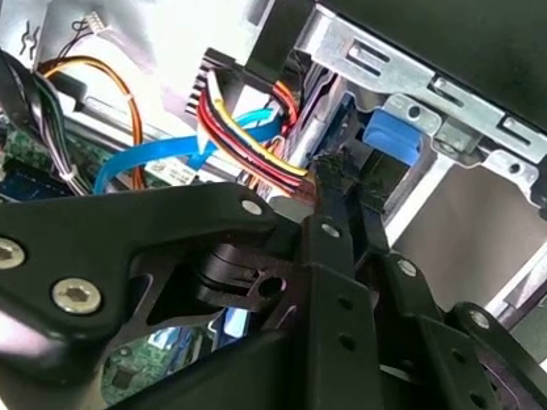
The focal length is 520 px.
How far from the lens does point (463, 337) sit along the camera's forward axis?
97mm

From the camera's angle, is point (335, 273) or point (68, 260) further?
point (335, 273)

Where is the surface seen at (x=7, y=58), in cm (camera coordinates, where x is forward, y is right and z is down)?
(19.6, -9.7, -5.3)

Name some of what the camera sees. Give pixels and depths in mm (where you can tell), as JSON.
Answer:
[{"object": "disk", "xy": [391, 138], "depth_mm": 148}, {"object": "power wire", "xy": [255, 140]}]

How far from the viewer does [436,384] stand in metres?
0.083

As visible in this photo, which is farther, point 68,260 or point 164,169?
point 164,169

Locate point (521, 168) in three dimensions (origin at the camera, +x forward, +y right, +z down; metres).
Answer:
(0.152, 0.074, -0.011)

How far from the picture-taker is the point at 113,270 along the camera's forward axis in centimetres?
7.8

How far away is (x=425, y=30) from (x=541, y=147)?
0.047 metres

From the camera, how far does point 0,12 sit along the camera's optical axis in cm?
24.3

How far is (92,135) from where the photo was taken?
1.069ft

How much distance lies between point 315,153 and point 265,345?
0.093 m

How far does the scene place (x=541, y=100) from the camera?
12.8 centimetres

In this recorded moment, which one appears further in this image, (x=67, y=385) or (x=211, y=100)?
(x=211, y=100)

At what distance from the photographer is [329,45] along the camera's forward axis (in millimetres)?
130

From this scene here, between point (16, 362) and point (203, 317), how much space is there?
0.045 metres

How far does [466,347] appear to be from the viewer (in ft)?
0.307
